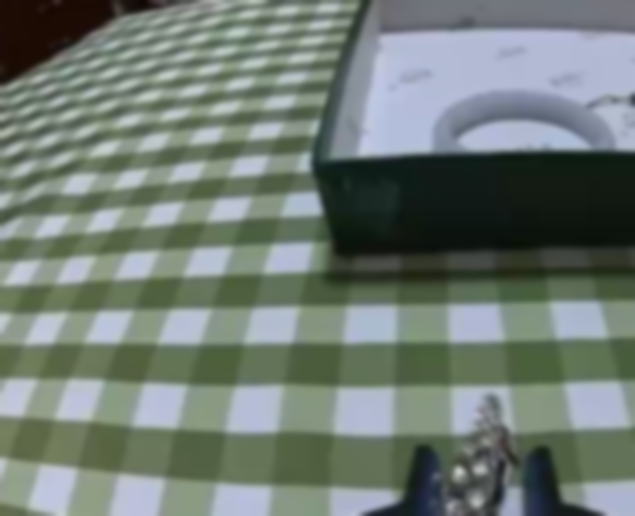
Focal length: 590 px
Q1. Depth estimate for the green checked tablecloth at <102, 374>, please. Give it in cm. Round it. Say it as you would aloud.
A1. Seventeen centimetres.

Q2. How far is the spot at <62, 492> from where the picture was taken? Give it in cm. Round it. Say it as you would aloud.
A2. Fourteen centimetres.

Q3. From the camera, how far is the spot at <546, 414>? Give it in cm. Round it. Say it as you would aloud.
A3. Thirteen centimetres.

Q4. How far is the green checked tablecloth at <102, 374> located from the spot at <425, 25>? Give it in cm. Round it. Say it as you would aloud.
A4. Twenty-six centimetres.

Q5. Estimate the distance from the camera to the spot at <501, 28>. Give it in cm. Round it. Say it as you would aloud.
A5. Thirty-two centimetres.

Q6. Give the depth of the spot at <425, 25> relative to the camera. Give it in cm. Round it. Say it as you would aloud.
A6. Thirty-three centimetres.

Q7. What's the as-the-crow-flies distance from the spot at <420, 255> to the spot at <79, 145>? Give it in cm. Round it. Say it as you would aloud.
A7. Twenty-one centimetres.

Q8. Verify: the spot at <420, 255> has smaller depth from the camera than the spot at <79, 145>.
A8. Yes.

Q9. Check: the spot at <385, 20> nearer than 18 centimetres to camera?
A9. No.

